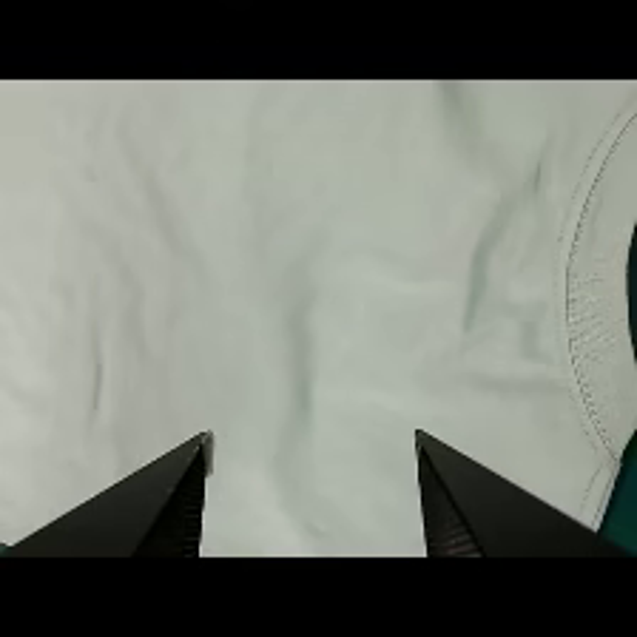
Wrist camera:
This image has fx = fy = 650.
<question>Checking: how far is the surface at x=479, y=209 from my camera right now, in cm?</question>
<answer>30.4 cm.</answer>
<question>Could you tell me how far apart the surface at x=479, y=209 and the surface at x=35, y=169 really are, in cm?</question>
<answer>28.2 cm.</answer>
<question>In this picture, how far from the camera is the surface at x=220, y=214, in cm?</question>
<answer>36.5 cm.</answer>
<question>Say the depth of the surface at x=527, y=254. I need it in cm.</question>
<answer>29.2 cm.</answer>
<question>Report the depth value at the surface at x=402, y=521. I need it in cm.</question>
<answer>31.8 cm.</answer>
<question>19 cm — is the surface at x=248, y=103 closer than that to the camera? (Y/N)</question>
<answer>N.</answer>
